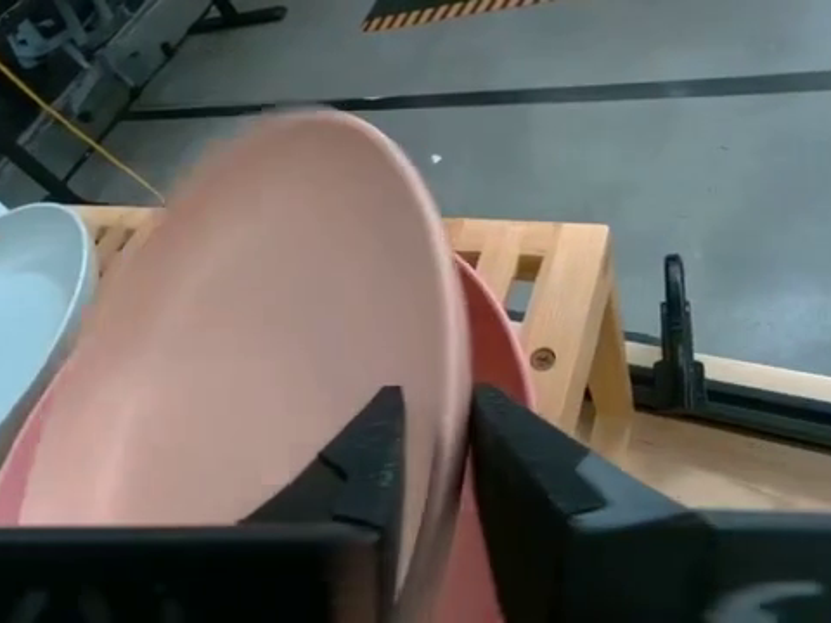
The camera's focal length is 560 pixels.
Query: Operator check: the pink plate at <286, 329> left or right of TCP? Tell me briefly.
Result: From what I can see, left.
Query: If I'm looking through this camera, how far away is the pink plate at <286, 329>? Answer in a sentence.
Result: Its depth is about 17.5 centimetres.
